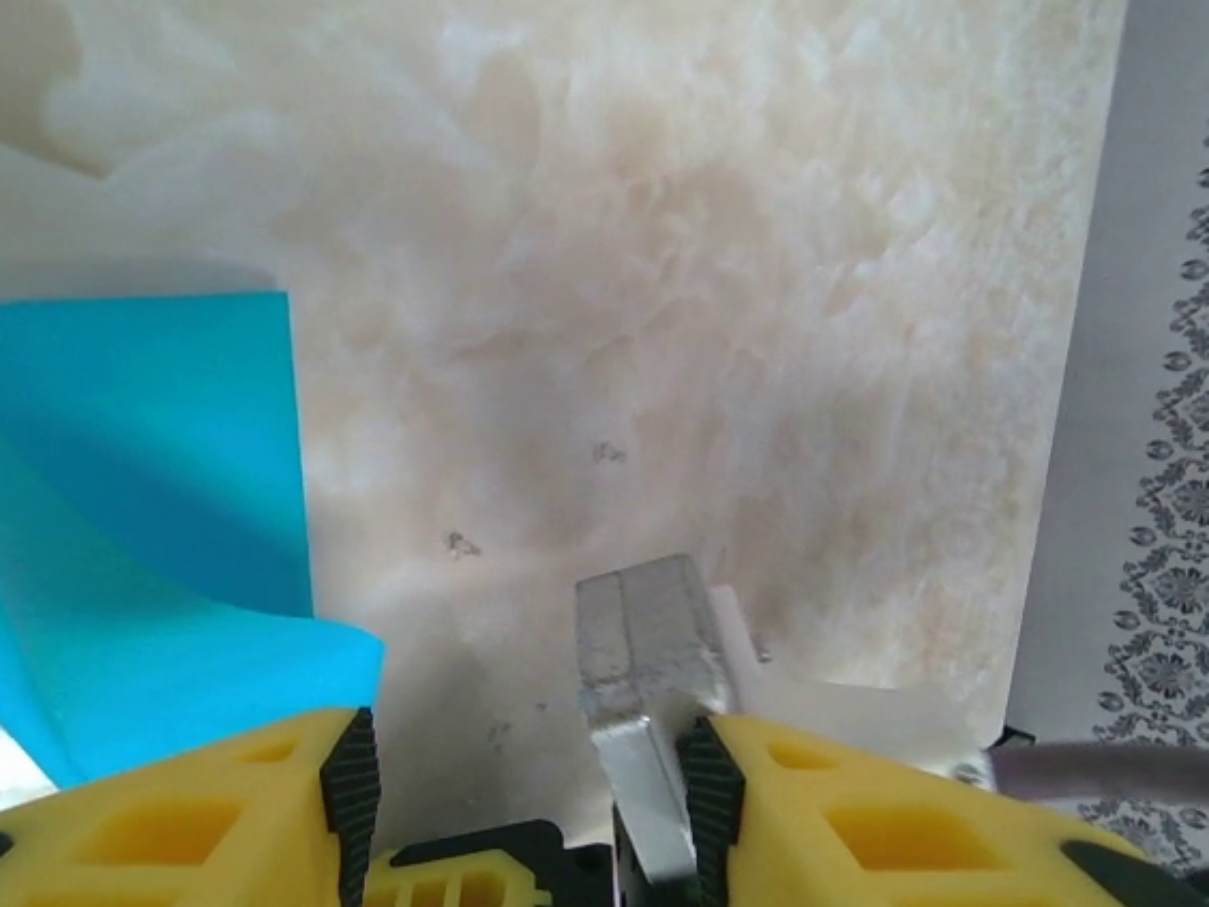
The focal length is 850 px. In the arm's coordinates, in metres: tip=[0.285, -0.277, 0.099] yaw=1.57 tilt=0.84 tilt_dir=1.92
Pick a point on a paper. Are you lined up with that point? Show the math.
Paper: pixel (95, 504)
Where the gripper would land if lowered straight down: (194, 568)
Error right in the image: about -0.016 m
Error up in the image: about 0.015 m
Image right, in the arm's axes = (cos(yaw), sin(yaw)) = (cos(1.57), sin(1.57)) = (0.001, 1.000)
Image up, in the arm's axes = (-sin(yaw), cos(yaw)) = (-1.000, 0.001)
Move = error right * image right + error up * image up = -0.016 * (0.001, 1.000) + 0.015 * (-1.000, 0.001) = (-0.015, -0.016) m
New position = tip + move = (0.285, -0.277) + (-0.015, -0.016) = (0.270, -0.293) m
Distance to move = sqrt((-0.015)^2 + (-0.016)^2) = 0.022 m
Lined up (within 0.02 m)? 0.022 >= 0.02, so no
